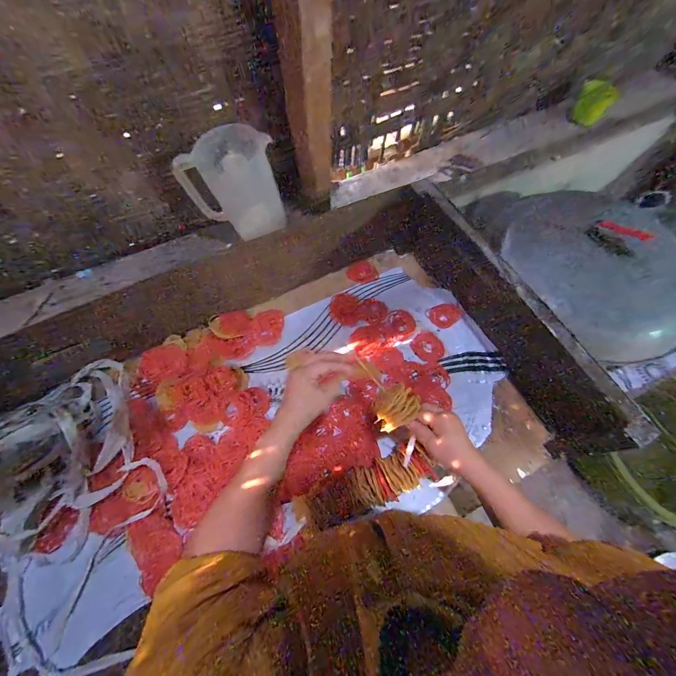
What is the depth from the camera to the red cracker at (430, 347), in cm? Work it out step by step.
Opposite edges: (416, 335), (441, 359)
Physical size across the view ~ 7.1 cm
Size in pixels = sqrt((441 - 416)**2 + (359 - 335)**2) = 35 px
Focal length ~ 330 px
Depth = focal length * physical size / size in pixels = 330 * 7.1 / 35 = 66.9 cm
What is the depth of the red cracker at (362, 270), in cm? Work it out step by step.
Opposite edges: (347, 276), (376, 268)
Physical size across the view ~ 7.0 cm
Size in pixels = sqrt((376 - 347)**2 + (276 - 268)**2) = 30 px
Depth = focal length * physical size / size in pixels = 330 * 7.0 / 30 = 77.0 cm
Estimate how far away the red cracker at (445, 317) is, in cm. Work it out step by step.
Opposite edges: (427, 315), (462, 315)
Physical size across the view ~ 7.6 cm
Size in pixels = 462 - 427 = 35 px
Depth = focal length * physical size / size in pixels = 330 * 7.6 / 35 = 71.7 cm
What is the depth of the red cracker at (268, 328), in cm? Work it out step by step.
Opposite edges: (268, 310), (268, 346)
Physical size across the view ~ 7.5 cm
Size in pixels = 346 - 310 = 36 px
Depth = focal length * physical size / size in pixels = 330 * 7.5 / 36 = 68.8 cm
